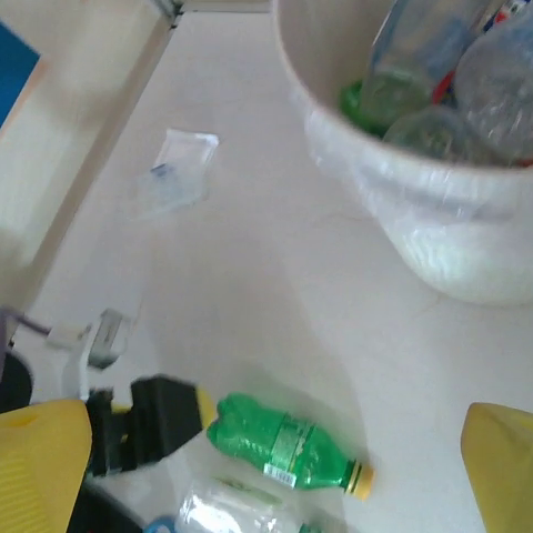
<question>Would the gripper fingertips be able to reach the green bottle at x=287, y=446 by moving at most 8 inches in a straight line?
1: No 2: Yes</question>
<answer>1: No</answer>
<question>Does the gripper lie to the left of the yellow cap at x=363, y=472?
1: Yes 2: No</question>
<answer>1: Yes</answer>
